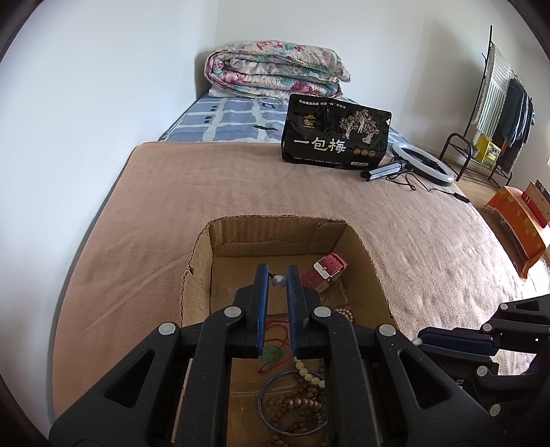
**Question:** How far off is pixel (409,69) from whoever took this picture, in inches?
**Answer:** 47.0in

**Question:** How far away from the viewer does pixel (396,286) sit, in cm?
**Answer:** 24.5cm

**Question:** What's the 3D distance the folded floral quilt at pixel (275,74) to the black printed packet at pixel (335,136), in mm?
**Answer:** 714mm

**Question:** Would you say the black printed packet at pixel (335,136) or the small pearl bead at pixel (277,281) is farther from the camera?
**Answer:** the black printed packet

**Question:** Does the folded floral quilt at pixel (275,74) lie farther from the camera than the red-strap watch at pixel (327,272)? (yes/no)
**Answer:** yes

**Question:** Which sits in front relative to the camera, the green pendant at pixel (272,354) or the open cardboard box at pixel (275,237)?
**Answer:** the green pendant

